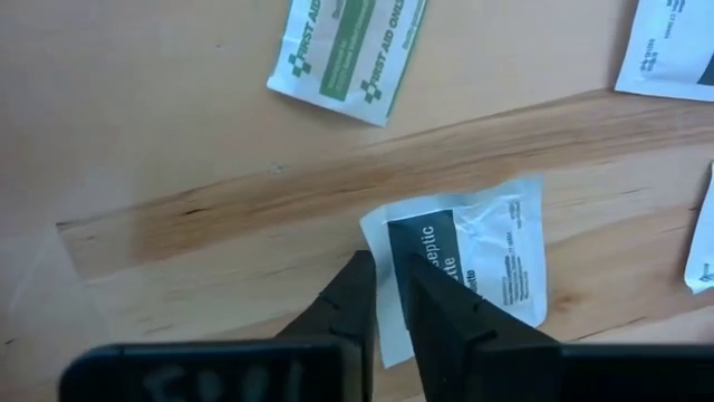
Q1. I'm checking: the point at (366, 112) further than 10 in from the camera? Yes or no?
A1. no

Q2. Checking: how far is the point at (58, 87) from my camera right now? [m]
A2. It's 0.088 m away.

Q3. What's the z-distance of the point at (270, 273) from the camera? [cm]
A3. It's about 10.6 cm away.

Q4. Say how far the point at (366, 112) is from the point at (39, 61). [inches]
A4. Somewhere around 3.2 in.

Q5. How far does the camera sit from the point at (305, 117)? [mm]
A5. Close to 97 mm.

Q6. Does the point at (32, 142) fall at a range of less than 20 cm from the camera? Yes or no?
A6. yes

